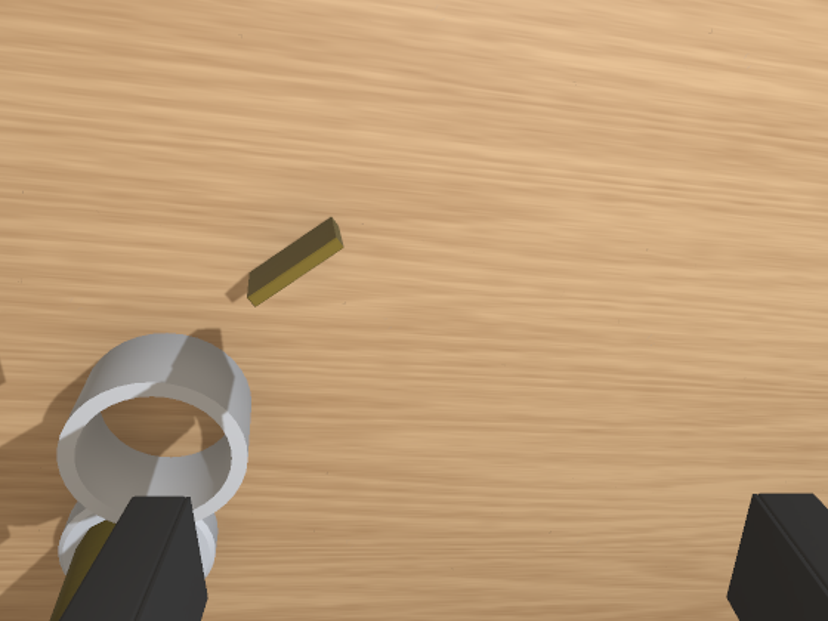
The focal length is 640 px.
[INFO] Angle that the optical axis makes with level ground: 60°
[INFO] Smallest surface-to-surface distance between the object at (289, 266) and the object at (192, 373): 0.05 m
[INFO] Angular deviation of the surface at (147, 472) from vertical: 0°
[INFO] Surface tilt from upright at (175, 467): 0°
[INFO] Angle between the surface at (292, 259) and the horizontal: 89°
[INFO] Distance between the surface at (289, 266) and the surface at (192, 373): 0.07 m
